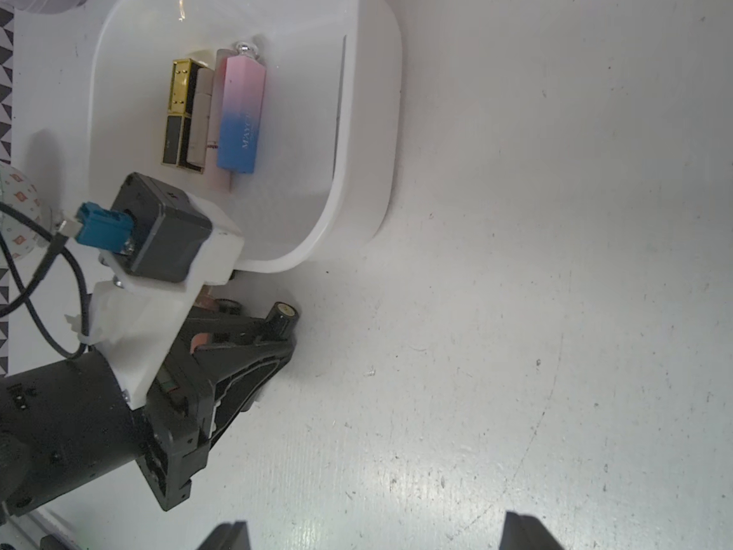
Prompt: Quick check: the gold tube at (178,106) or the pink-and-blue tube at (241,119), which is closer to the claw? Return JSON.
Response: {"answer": "pink-and-blue tube"}

